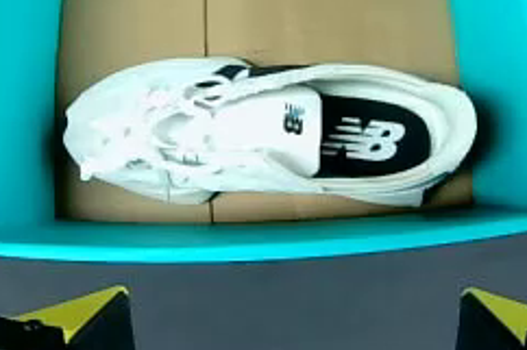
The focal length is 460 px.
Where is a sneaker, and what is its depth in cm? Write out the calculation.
Location: (168, 129)
Opposite edges: (269, 191), (270, 69)
Apparent size = √((270 - 269)² + (191 - 69)²) = 122 px
Physical size ≈ 7.2 cm
Depth = focal length × physical size / apparent size = 460 × 7.2 / 122 = 27.1 cm
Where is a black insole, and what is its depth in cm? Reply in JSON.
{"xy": [373, 138], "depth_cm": 31.3}
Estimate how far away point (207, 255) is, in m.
0.222
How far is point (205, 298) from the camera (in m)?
0.353
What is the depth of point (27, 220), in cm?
31.0
